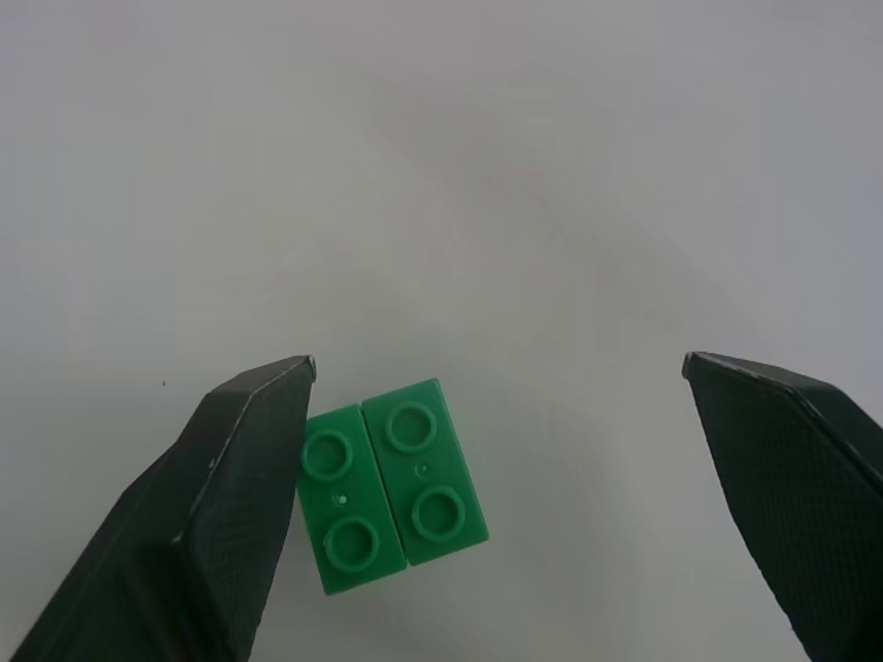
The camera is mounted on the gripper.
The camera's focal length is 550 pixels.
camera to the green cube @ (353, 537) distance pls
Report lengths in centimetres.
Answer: Estimated at 9.7 centimetres.
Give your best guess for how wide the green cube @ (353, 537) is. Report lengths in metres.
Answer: Maybe 0.015 metres.
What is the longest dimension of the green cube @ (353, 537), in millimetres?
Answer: I make the green cube @ (353, 537) about 30 millimetres.
